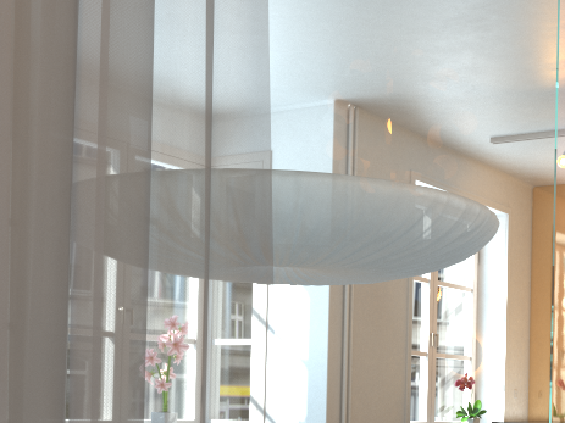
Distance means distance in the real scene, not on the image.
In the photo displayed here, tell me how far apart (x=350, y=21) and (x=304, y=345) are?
628 millimetres

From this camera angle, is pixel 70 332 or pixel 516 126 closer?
pixel 70 332

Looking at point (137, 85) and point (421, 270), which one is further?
point (421, 270)

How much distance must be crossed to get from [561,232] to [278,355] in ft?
22.1

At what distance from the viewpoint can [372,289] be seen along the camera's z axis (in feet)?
6.61

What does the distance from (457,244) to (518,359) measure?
0.24m

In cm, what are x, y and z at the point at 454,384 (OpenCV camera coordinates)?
(30, 30, 188)

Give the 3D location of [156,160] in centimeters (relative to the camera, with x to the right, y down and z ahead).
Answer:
(-12, -5, 110)

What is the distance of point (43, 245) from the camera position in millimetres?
888

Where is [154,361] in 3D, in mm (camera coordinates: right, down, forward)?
(-124, 146, 1056)

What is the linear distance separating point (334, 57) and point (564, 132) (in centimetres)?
504

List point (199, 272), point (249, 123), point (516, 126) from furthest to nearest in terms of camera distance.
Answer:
point (516, 126), point (249, 123), point (199, 272)

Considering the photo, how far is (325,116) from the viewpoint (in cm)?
214

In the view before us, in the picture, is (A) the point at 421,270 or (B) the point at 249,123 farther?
(A) the point at 421,270

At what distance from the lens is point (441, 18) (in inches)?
79.4

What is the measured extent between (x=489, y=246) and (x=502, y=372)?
0.73ft

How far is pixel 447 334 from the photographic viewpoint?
1.90 m

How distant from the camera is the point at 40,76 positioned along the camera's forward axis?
2.97 feet

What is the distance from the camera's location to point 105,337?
944mm

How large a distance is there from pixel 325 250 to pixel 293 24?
462 millimetres

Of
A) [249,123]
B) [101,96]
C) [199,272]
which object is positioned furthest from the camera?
[249,123]

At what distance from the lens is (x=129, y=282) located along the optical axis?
97cm

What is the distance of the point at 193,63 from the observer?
43.2 inches
